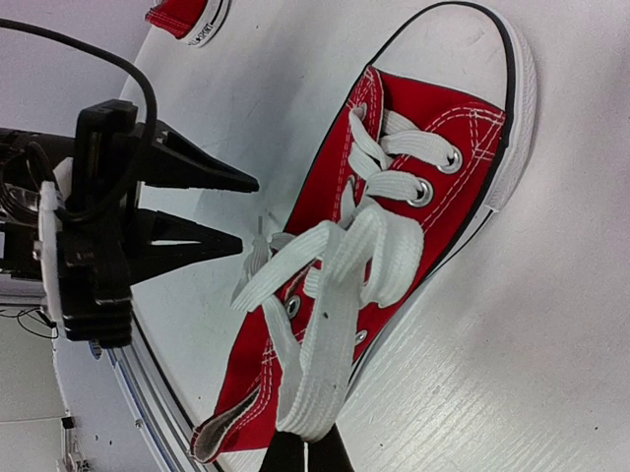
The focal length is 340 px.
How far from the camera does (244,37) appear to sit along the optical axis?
0.880 ft

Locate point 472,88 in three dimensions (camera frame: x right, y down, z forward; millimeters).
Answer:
(58, -52, 102)

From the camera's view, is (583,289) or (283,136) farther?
(283,136)

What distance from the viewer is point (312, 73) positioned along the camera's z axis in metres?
0.211

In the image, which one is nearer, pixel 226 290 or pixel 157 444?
pixel 226 290

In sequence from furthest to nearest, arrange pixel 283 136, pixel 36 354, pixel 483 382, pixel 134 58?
1. pixel 36 354
2. pixel 134 58
3. pixel 283 136
4. pixel 483 382

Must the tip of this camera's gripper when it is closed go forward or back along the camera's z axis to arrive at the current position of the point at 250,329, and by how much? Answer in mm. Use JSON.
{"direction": "forward", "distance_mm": 74}

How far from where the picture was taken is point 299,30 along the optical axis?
0.734 ft

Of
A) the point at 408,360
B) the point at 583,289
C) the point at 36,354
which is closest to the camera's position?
the point at 583,289

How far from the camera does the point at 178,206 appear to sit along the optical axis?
302mm

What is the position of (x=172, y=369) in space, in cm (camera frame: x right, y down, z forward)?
(-13.0, 12.7, 29.1)

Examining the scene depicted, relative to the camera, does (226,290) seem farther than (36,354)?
No

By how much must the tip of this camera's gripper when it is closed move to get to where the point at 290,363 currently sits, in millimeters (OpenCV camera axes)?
(-8, -12, 7)

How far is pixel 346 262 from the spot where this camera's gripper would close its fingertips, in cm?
4.5

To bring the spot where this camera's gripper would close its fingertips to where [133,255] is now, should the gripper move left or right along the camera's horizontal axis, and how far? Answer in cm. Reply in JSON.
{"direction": "left", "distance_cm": 9.8}

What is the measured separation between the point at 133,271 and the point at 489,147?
7.06 inches

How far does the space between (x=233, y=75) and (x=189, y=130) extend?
2.87 inches

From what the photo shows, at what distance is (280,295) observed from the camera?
134 millimetres

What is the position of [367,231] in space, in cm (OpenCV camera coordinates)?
(1.6, -0.2, 9.2)

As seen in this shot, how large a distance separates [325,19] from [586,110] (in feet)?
0.592

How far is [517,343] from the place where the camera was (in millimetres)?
122

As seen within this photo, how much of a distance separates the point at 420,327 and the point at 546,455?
9.0 cm

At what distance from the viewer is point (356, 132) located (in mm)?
129

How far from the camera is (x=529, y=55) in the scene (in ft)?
0.329

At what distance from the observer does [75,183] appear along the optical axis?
0.460 feet

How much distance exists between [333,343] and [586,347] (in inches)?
4.31

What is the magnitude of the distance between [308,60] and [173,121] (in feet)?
0.616
